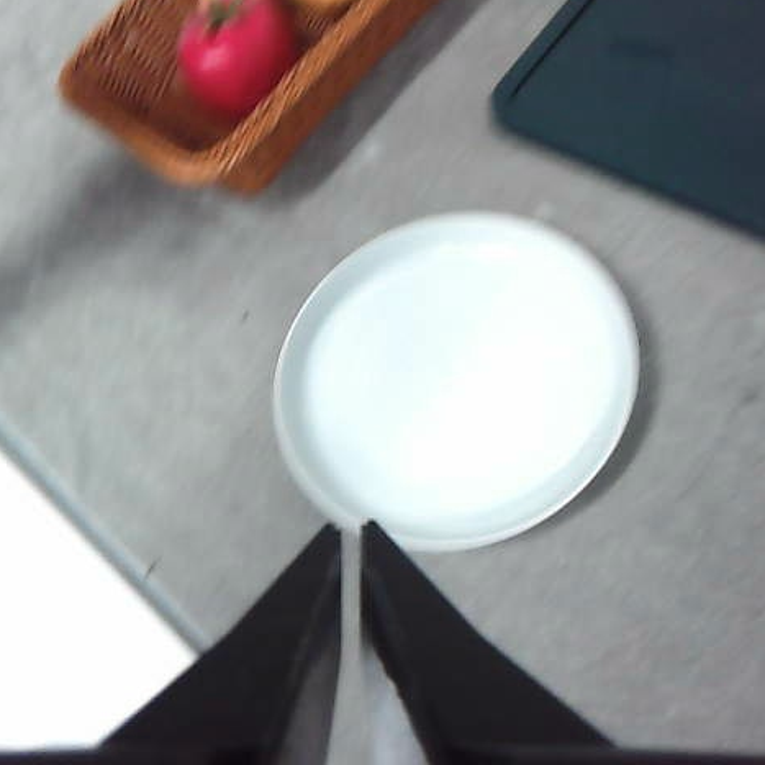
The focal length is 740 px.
Considering only the image's vertical axis, the way the plate at (459, 364) lies from the tomato at (238, 45) is down.
Horizontal centring requires the tomato at (238, 45) to move toward the right.
If the robot picked up the tomato at (238, 45), it would carry it to the plate at (459, 364) by moving it to the right in the frame.
